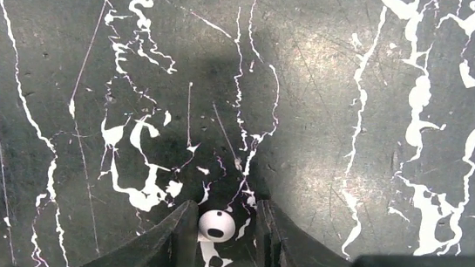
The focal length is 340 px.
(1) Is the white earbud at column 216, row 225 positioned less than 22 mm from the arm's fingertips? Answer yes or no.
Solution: yes
